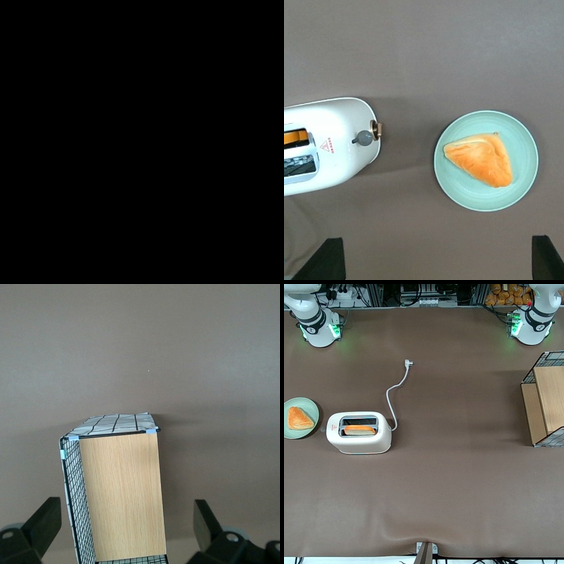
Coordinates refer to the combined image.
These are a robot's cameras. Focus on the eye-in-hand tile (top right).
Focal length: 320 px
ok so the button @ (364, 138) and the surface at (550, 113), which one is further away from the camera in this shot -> surface at (550, 113)
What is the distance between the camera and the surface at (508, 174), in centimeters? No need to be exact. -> 60
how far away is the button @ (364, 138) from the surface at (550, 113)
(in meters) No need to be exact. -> 0.35
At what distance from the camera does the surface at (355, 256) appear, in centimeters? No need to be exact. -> 70
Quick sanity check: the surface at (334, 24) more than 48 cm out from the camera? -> yes
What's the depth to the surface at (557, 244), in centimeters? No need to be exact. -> 64
